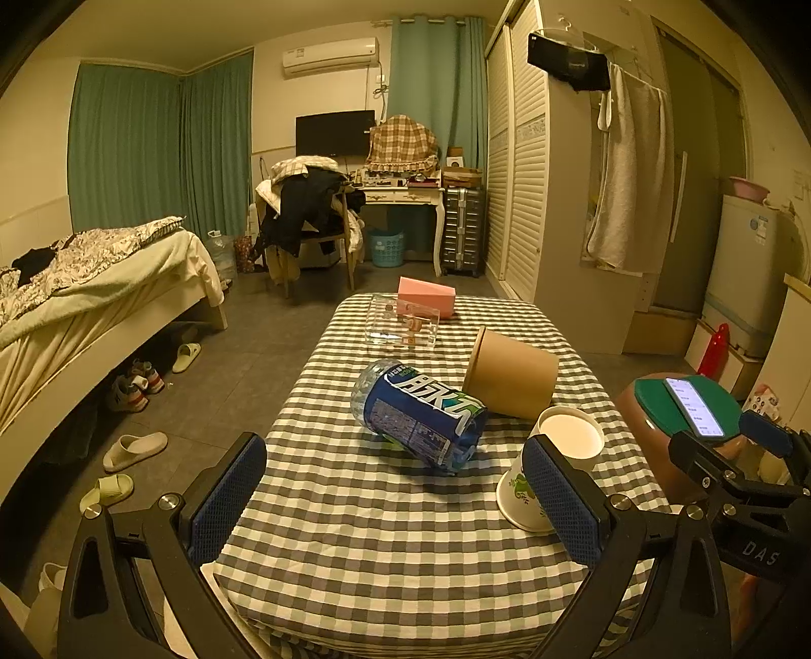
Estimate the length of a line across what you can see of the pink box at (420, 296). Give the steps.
Actual size: about 9.3 cm
Opposite edges: (398, 292), (453, 303)
Apparent size = sqrt((453 - 398)^2 + (303 - 292)^2) = 56 px
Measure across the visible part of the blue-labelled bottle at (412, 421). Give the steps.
Actual size: about 6.2 cm
Opposite edges: (400, 446), (434, 379)
Apparent size = sqrt((434 - 400)^2 + (446 - 379)^2) = 75 px
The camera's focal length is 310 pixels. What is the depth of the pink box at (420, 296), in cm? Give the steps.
Distance from the camera = focal length * actual size / apparent size = 310 * 9.3 / 56 = 51.5 cm
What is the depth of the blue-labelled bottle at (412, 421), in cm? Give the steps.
Distance from the camera = focal length * actual size / apparent size = 310 * 6.2 / 75 = 25.6 cm
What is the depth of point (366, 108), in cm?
215.0
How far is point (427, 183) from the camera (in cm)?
207.9
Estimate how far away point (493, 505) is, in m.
0.217
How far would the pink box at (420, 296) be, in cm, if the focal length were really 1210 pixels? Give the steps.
Distance from the camera = focal length * actual size / apparent size = 1210 * 9.3 / 56 = 200.9 cm
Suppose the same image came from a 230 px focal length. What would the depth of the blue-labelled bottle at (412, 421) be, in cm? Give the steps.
Distance from the camera = focal length * actual size / apparent size = 230 * 6.2 / 75 = 19.0 cm
